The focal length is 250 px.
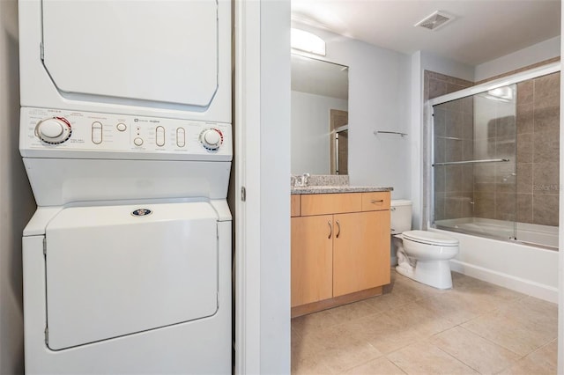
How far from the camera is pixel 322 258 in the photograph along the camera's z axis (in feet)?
5.36

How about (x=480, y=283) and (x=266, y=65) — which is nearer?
(x=266, y=65)

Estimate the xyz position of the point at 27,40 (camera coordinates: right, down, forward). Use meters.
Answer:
(-0.72, -0.42, 0.69)

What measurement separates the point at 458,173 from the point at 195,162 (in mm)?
3103

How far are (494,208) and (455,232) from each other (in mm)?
733

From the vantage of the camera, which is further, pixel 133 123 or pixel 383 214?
pixel 383 214

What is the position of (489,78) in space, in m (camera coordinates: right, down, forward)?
(2.53, -1.33, 2.99)

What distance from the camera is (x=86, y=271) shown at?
0.75 metres

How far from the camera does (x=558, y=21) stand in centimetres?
219

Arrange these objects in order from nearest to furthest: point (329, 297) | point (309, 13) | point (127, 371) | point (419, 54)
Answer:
point (127, 371), point (329, 297), point (309, 13), point (419, 54)

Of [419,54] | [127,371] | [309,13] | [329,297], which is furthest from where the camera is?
[419,54]

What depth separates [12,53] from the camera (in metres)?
0.83

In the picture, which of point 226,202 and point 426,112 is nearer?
point 226,202

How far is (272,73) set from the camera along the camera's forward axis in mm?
908

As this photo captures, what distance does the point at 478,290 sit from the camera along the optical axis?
2064mm

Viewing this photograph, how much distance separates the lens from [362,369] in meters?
1.20

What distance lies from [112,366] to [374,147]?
2552 millimetres

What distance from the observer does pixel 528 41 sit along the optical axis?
2.55 metres

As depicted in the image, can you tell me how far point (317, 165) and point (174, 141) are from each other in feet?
5.21

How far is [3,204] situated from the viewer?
0.77m

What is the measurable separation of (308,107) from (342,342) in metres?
1.82

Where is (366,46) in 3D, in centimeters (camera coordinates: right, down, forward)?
(87, -146, 253)

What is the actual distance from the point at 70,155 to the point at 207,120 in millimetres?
425
